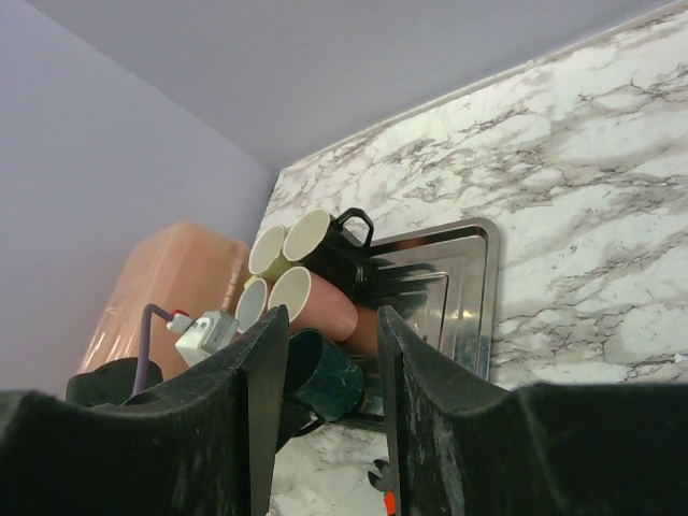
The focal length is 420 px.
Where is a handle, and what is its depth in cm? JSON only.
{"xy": [355, 212], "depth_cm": 53.7}
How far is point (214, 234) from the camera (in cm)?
65.4
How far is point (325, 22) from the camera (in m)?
0.622
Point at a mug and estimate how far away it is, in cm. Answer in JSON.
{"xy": [318, 242], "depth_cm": 52.2}
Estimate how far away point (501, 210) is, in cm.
50.2
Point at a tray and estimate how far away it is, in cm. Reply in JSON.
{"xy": [435, 276], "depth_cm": 52.5}
